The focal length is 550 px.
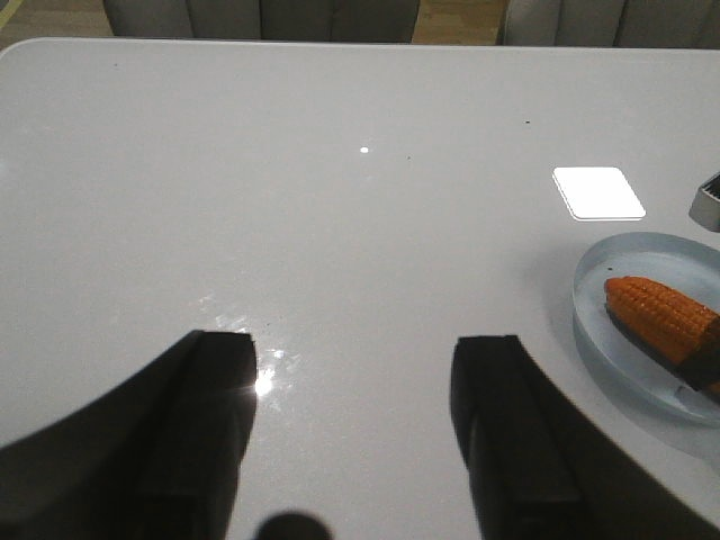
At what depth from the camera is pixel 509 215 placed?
1.787ft

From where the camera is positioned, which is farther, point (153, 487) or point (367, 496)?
point (367, 496)

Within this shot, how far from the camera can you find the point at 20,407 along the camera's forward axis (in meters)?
0.38

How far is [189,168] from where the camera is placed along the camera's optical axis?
0.57m

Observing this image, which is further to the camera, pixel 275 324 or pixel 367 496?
pixel 275 324

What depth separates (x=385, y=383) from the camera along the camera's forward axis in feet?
1.34

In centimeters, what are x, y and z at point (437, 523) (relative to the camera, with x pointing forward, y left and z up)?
(34.5, -4.7, -17.3)

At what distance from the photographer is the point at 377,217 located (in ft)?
1.75

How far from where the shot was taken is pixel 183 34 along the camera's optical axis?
0.91 meters

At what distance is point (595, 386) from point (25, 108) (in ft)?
2.12

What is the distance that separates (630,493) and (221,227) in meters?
0.47

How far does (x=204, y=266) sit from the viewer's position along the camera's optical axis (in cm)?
47.9

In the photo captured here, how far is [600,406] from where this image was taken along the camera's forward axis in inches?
16.02

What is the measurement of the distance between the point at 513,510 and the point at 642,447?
1.226 ft

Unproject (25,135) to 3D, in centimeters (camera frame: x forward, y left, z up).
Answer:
(59.1, 35.6, 11.6)

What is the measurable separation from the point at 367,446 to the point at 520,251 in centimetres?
23.6

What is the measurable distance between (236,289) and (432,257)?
6.91 inches

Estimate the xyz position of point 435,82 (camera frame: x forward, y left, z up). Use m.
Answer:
(0.715, -0.097, 0.209)

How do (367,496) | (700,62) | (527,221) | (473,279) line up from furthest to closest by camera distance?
(700,62)
(527,221)
(473,279)
(367,496)

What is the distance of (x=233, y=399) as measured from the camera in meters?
0.09

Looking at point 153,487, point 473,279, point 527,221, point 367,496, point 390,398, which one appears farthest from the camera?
point 527,221

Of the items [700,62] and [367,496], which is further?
[700,62]

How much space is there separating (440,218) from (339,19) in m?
0.56
